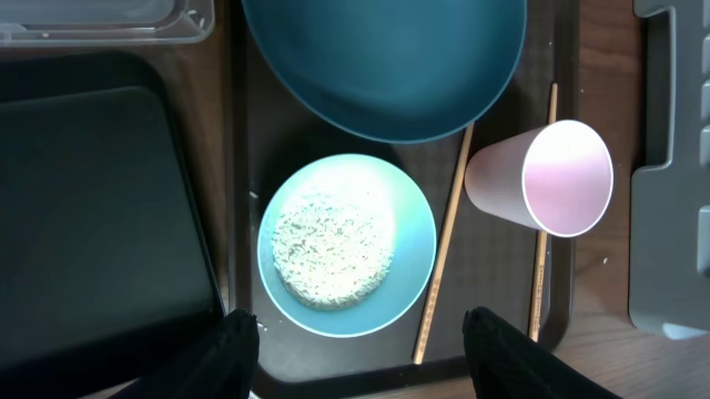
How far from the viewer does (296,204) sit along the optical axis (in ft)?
0.842

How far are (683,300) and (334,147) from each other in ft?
1.139

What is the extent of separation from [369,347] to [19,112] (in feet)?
0.935

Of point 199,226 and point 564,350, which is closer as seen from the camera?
point 199,226

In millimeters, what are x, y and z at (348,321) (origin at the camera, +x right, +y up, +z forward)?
(-6, -84, 250)

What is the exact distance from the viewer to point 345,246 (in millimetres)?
267

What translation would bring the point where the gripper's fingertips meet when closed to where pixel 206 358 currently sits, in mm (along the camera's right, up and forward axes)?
(-27, 4, -29)

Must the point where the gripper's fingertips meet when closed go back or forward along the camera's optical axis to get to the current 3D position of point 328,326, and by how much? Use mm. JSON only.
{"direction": "forward", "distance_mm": 146}

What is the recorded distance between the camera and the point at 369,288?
0.272 m

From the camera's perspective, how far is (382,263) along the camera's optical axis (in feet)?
0.907

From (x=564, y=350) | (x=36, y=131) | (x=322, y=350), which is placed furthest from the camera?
(x=564, y=350)

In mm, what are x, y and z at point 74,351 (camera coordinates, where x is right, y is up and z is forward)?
(-183, -98, 230)

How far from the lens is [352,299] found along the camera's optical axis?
0.266 m

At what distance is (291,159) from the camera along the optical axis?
10.44 inches

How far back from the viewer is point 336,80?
0.271 meters

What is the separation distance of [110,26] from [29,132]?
0.269 feet

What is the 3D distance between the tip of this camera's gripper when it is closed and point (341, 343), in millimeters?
204

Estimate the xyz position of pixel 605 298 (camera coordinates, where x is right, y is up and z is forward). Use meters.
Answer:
(0.252, -0.101, 0.364)

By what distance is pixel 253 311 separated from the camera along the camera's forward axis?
26.2cm

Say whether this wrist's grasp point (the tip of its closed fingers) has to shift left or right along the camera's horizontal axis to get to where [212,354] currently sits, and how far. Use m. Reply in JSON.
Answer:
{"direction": "left", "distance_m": 0.027}

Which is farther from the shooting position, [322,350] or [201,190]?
[322,350]

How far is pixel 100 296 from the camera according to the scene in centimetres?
23.3

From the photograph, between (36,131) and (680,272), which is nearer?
(36,131)

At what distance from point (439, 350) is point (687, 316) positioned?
232 millimetres

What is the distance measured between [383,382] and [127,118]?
0.887 ft

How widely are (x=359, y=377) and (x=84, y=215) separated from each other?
9.00 inches

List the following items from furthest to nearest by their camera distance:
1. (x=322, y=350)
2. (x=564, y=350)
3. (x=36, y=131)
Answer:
(x=564, y=350)
(x=322, y=350)
(x=36, y=131)
